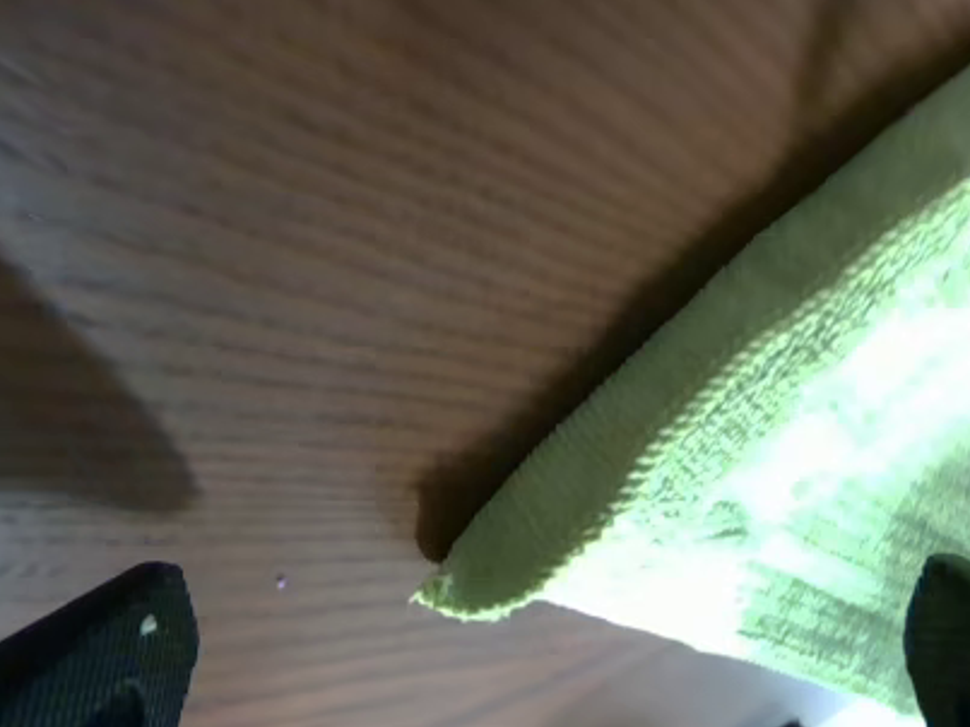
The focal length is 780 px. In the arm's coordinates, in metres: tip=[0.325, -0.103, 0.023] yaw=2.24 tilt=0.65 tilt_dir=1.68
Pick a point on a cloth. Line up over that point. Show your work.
Cloth: at (901, 460)
Where the gripper would land: (401, 407)
Offset right in the image ≈ 0.160 m
Offset up in the image ≈ -0.124 m
Image right, in the arm's axes = (cos(yaw), sin(yaw)) = (cos(2.24), sin(2.24)) = (-0.620, 0.784)
Image up, in the arm's axes = (-sin(yaw), cos(yaw)) = (-0.784, -0.620)
Move = offset right × image right + offset up × image up = 0.160 × (-0.620, 0.784) + (-0.124) × (-0.784, -0.620) = (-0.002, 0.202) m
New position = tip + move = (0.325, -0.103) + (-0.002, 0.202) = (0.323, 0.099) m
Length of the move = √((-0.002)² + 0.202²) = 0.202 m
Lined up before the move (within 0.02 m)? 0.202 ≥ 0.02, so no
